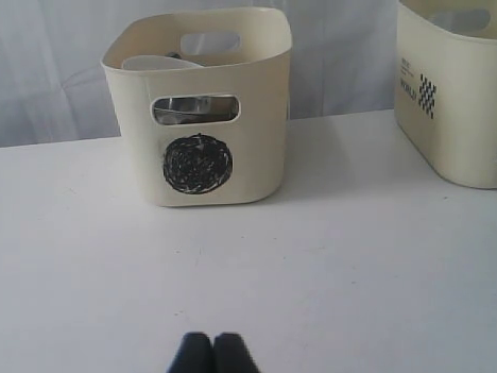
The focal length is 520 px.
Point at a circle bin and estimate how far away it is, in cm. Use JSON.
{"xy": [205, 159], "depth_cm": 49.2}
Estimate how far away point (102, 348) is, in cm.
37.1
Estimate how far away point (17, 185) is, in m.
0.618
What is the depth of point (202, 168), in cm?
49.8
